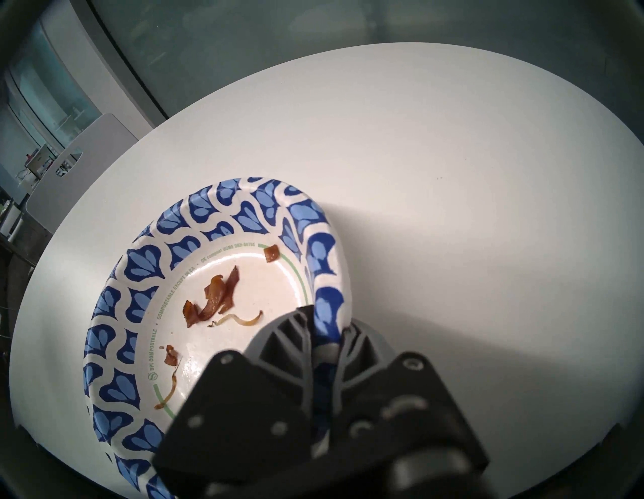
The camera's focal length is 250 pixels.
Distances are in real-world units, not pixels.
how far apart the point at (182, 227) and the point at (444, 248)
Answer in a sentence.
The Euclidean distance from the point at (182, 227) to the point at (444, 248) measures 17.5 centimeters.
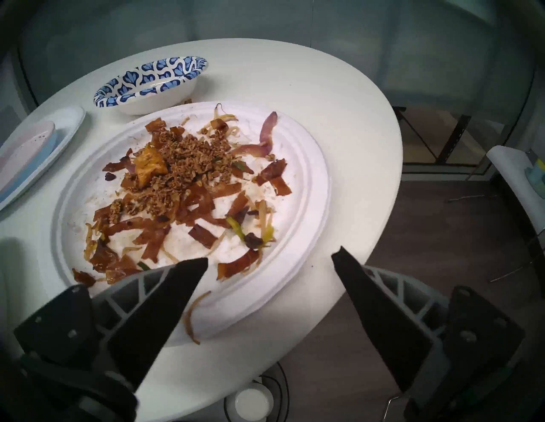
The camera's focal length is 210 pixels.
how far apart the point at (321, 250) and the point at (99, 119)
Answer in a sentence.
The Euclidean distance from the point at (321, 250) to the point at (99, 119) measures 38.9 centimeters.
